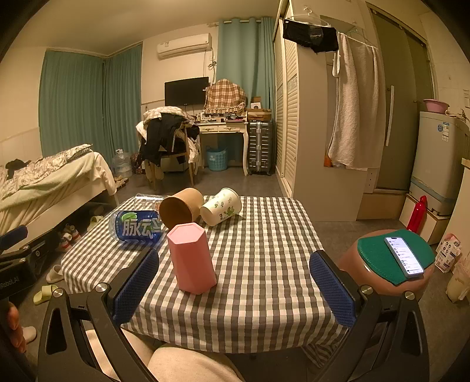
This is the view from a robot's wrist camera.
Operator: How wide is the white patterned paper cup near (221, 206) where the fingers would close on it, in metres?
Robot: That'd be about 0.063 m.
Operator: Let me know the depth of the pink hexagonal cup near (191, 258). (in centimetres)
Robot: The camera is 22.3 cm from the pink hexagonal cup near (191, 258).
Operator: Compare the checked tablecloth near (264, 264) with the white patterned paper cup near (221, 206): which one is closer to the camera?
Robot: The checked tablecloth sits closer.
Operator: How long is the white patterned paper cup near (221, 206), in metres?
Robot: 0.102 m end to end.
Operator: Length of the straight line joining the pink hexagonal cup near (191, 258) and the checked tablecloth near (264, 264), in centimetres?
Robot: roughly 13.9 cm
